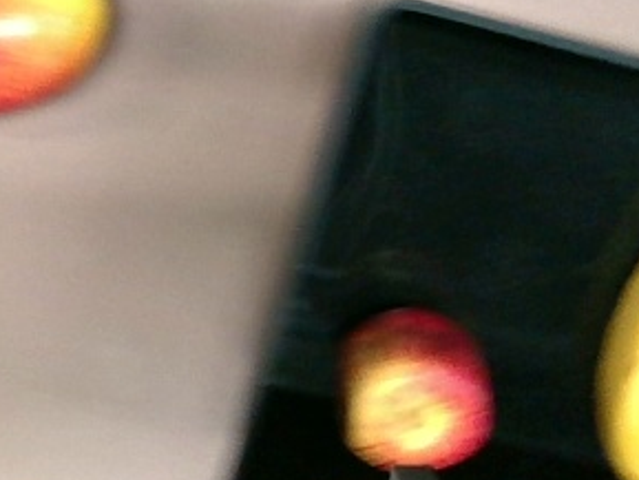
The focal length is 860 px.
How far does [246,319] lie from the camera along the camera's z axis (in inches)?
18.41

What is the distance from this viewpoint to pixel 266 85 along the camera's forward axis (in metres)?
0.412

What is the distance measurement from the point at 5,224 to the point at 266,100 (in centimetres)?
15.3

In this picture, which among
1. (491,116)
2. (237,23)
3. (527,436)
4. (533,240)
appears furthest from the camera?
(527,436)

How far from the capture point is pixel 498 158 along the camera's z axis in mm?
433

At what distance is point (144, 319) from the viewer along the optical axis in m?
0.464

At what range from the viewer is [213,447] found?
502 millimetres

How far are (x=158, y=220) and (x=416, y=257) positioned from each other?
135 millimetres

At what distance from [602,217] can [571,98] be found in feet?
0.216

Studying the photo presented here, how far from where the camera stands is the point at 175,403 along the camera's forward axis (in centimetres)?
48.8

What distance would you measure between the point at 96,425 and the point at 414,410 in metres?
0.186

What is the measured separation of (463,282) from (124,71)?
20.5 cm

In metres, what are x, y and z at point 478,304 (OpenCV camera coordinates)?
(0.081, 0.033, 0.469)

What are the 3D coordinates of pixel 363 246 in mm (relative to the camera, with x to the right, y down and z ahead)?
(22, 3, 451)

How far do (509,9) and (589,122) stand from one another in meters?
0.069

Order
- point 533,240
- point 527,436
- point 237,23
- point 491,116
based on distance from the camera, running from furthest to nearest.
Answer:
point 527,436 > point 533,240 > point 491,116 > point 237,23

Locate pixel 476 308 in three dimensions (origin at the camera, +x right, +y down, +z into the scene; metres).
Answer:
(0.081, 0.035, 0.470)

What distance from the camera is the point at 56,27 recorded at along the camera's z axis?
0.349 metres

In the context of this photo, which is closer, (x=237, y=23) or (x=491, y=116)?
(x=237, y=23)

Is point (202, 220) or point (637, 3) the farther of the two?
point (202, 220)

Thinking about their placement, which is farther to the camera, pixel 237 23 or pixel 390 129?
pixel 390 129

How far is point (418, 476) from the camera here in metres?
0.150

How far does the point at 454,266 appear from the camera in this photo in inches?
18.04
